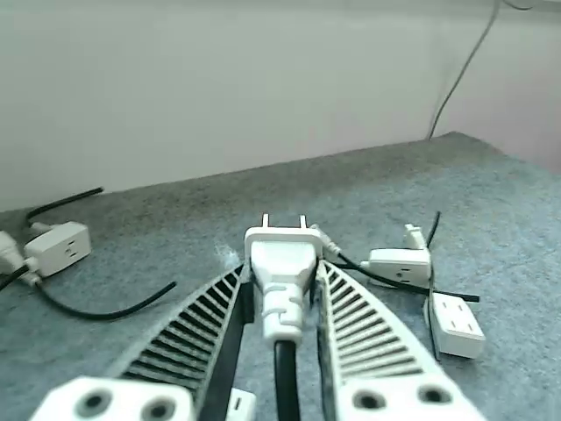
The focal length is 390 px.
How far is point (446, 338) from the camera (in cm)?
27.5
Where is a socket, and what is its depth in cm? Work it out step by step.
Location: (456, 322)
Edge pixels: (433, 325), (478, 326)
Size in the image = sqrt((478 - 433)^2 + (326 - 325)^2) = 45 px
Actual size ≈ 3.1 cm
Depth = focal length * actual size / size in the image = 390 * 3.1 / 45 = 26.9 cm
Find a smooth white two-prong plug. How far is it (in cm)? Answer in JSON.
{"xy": [279, 293], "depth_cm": 12.1}
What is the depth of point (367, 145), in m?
0.626
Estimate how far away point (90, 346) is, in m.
0.269
